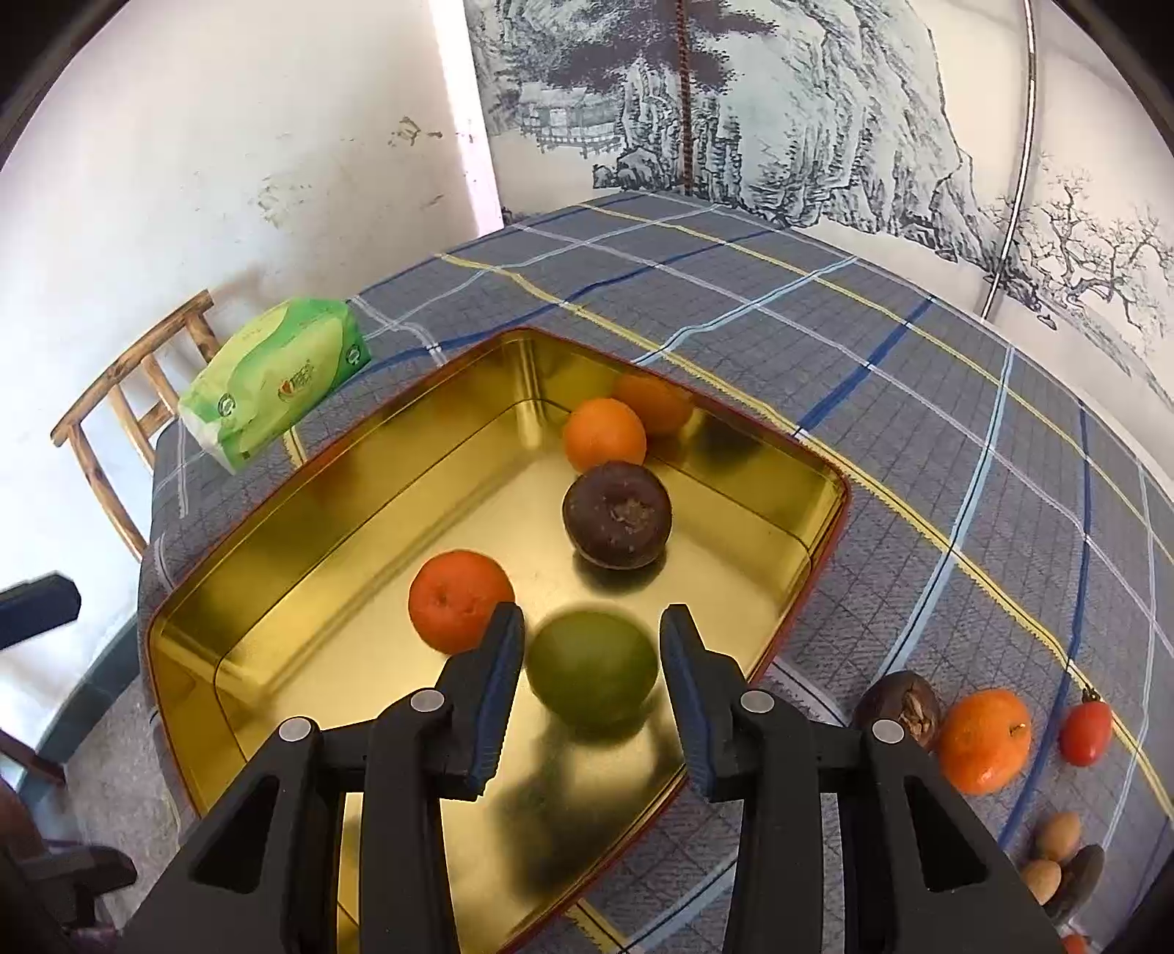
What's the grasp width for the dark brown fruit seen at 617,511 (centimeters)?
=> About 4.1 cm.
The dark brown fruit seen at 617,511 — depth (centimeters)?
=> About 16.5 cm.
